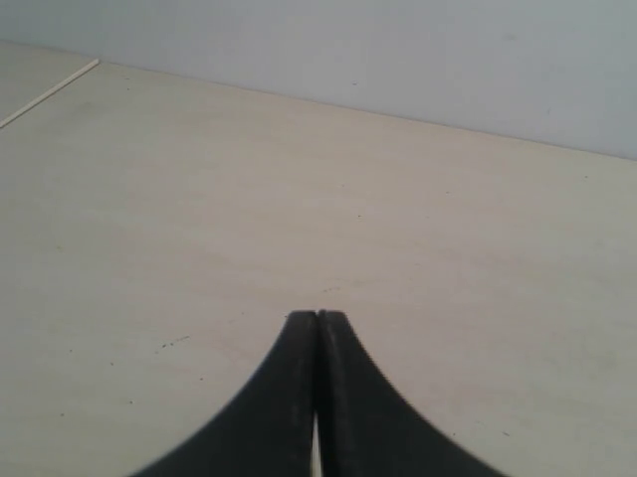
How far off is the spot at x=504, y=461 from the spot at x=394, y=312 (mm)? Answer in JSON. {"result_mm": 118}
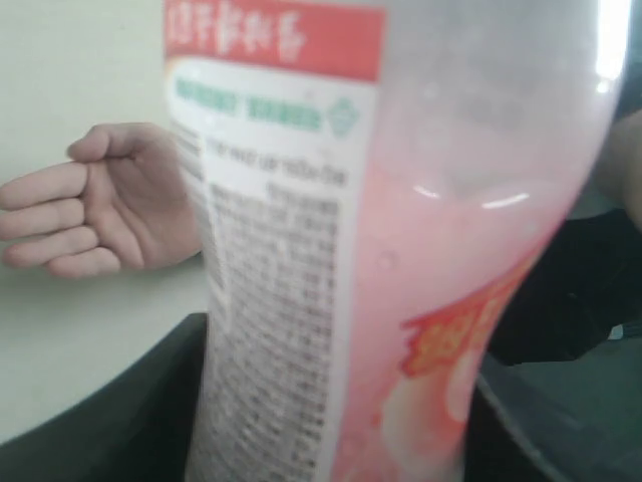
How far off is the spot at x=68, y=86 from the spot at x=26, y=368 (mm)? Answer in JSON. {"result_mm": 227}
